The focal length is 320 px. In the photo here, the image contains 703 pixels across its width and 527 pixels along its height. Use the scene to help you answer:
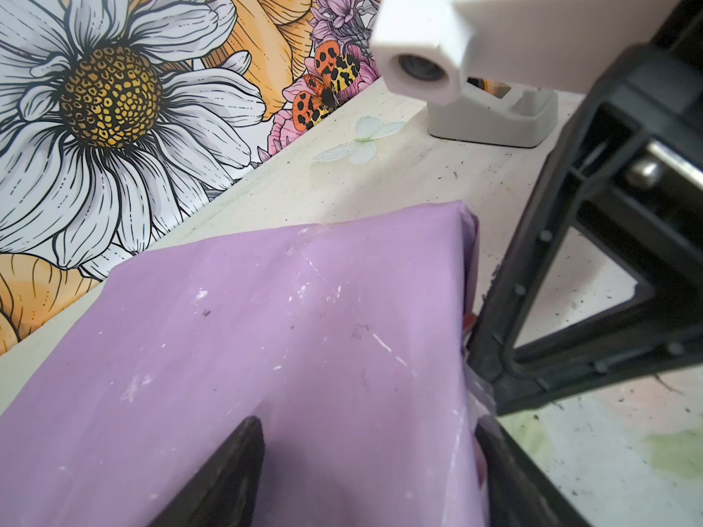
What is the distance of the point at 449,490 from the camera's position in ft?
0.233

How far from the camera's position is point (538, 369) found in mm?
84

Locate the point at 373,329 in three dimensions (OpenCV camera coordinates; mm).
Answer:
(7, 20, 104)

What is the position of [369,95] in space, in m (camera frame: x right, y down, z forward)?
(0.028, -0.237, 0.472)

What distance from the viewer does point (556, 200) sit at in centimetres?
7.4

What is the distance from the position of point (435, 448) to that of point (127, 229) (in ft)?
1.452

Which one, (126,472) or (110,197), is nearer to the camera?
(126,472)

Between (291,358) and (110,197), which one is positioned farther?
(110,197)

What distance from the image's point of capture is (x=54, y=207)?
352mm

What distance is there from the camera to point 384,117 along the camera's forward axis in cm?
40.8

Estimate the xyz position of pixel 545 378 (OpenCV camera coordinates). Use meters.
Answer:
(0.053, 0.029, 0.084)

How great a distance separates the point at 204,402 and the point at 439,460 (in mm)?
83

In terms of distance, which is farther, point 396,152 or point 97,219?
point 97,219

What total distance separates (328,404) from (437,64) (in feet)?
0.351

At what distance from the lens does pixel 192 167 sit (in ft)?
1.382

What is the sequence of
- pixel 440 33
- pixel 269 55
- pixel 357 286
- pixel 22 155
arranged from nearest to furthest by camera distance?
1. pixel 440 33
2. pixel 357 286
3. pixel 22 155
4. pixel 269 55

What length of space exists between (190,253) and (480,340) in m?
0.156

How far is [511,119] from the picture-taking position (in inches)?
10.49

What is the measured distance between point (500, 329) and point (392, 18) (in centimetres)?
9.6

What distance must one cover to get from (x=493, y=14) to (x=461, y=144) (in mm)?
239

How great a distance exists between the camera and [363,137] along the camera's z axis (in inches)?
15.35

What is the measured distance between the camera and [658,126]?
5.9cm

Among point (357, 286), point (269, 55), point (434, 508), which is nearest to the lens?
point (434, 508)
